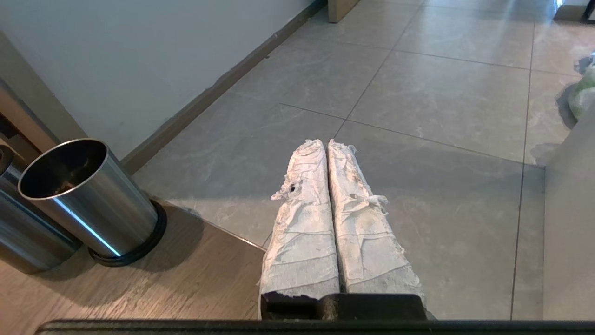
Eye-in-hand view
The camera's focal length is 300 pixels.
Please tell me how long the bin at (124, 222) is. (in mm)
approx. 361 mm

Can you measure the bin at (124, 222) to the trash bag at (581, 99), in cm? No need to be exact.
approx. 151 cm

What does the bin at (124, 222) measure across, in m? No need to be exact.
approx. 0.19 m

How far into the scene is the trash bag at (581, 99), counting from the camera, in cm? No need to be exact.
approx. 102 cm

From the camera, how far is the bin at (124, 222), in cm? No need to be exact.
approx. 78 cm

